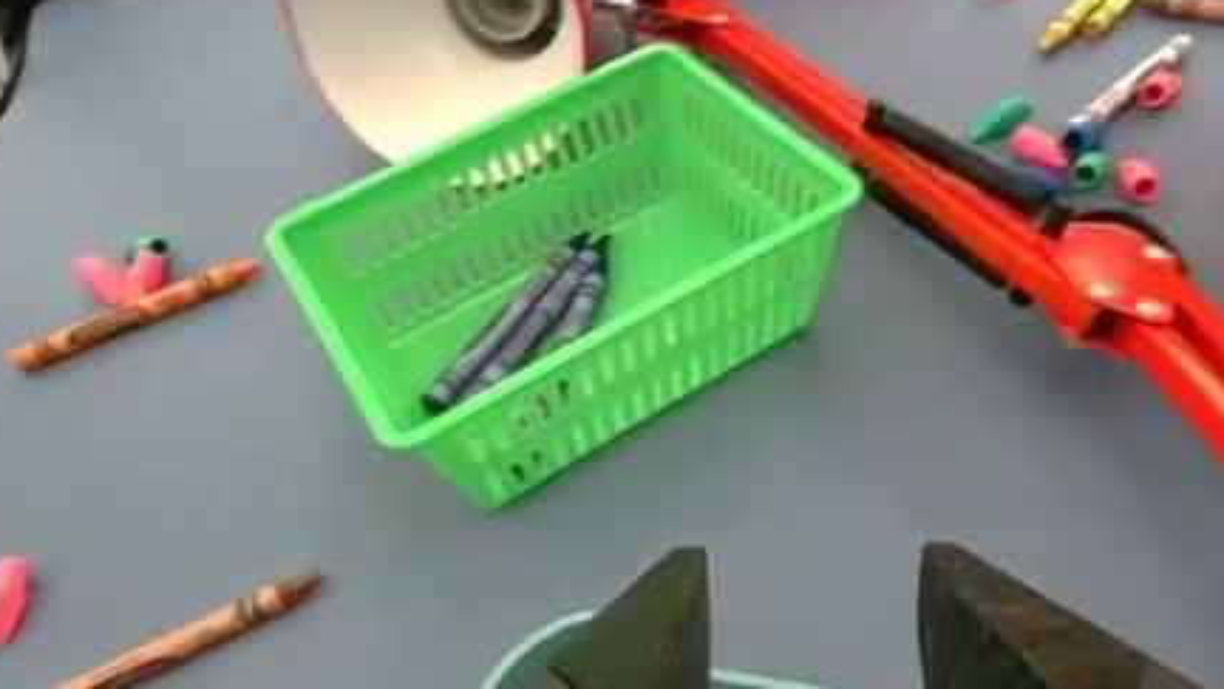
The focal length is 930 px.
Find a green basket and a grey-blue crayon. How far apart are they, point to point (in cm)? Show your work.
Green basket: pixel (644, 157), depth ≈ 34.0 cm
Grey-blue crayon: pixel (449, 378), depth ≈ 30.2 cm
Gap across the image ≈ 10.4 cm
Depth gap = 34.0 - 30.2 = 3.8 cm
Total distance = √(gap across the image² + depth gap²) = √(10.4² + 3.8²) = 11.1 cm
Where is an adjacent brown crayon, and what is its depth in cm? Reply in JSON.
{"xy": [279, 596], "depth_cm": 26.4}
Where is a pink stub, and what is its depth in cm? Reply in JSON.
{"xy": [1, 602], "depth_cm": 27.0}
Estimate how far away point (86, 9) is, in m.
0.517
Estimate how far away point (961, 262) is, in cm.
30.1
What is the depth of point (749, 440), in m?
0.288
